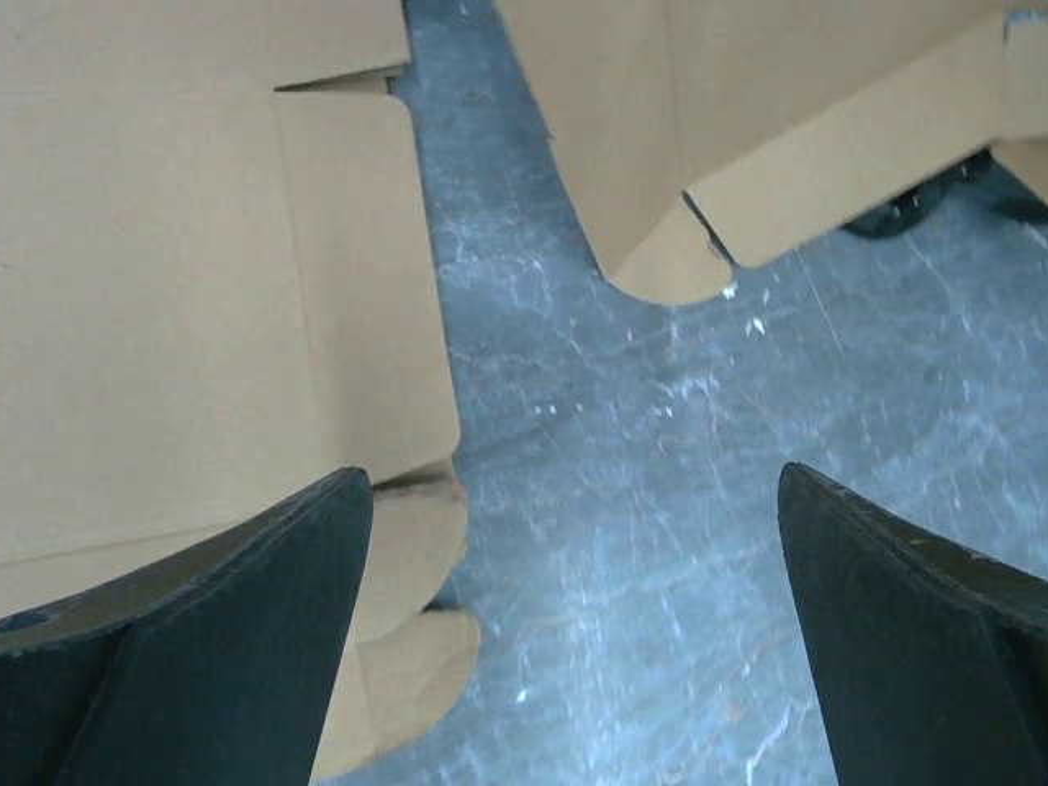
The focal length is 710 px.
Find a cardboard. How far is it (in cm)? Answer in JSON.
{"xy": [403, 675], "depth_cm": 29.5}
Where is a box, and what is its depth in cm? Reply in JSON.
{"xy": [162, 331], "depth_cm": 28.4}
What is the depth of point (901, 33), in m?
0.32
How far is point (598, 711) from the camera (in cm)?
32.9
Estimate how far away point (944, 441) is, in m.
0.41
